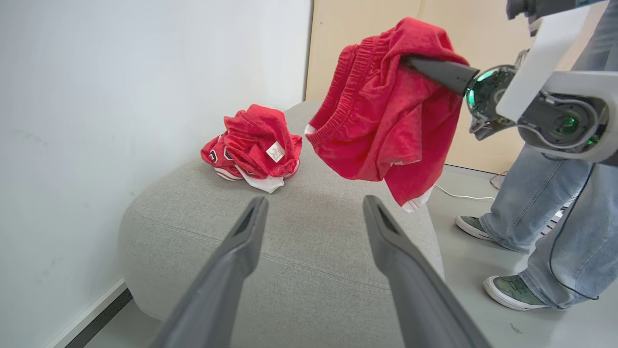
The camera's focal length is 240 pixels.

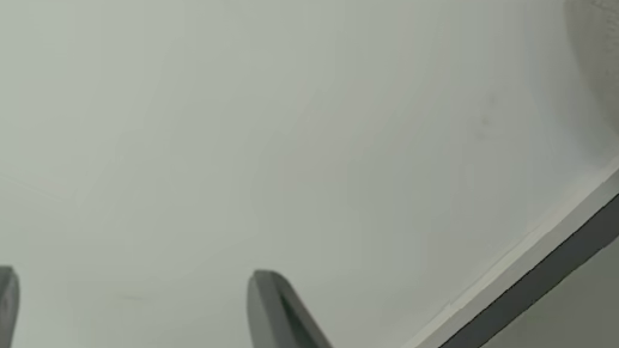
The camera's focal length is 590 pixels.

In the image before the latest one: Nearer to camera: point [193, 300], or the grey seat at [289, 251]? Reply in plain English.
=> Should be point [193, 300].
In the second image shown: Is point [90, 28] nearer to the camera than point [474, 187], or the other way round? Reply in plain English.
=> Point [90, 28], by the look of it.
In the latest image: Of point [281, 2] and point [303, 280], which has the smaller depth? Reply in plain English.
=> Should be point [281, 2].
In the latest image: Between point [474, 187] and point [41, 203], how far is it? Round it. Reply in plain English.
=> About 44 cm apart.
